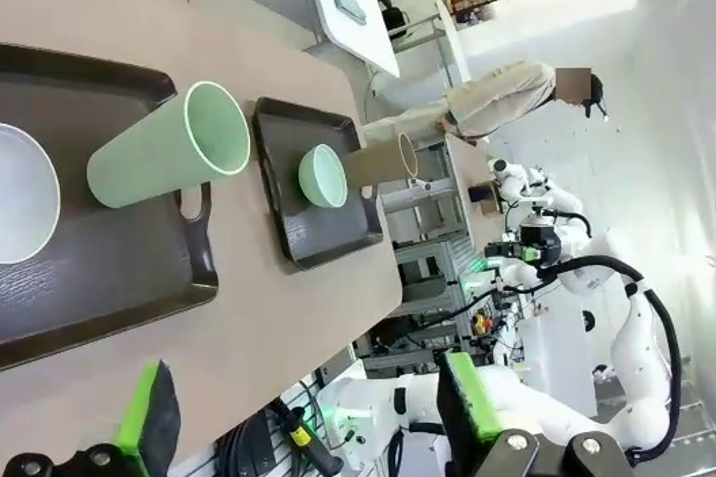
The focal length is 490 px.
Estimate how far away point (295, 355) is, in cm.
72.9
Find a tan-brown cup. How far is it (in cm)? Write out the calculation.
Location: (385, 161)
Edge pixels: (375, 143), (384, 181)
Apparent span = sqrt((384 - 375)**2 + (181 - 143)**2) = 39 px
Real span ~ 7.4 cm
Depth = focal length * real span / apparent span = 490 * 7.4 / 39 = 93.0 cm
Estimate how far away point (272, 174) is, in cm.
75.9
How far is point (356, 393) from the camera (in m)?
1.048
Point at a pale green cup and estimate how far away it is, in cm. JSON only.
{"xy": [190, 143], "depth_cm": 38.3}
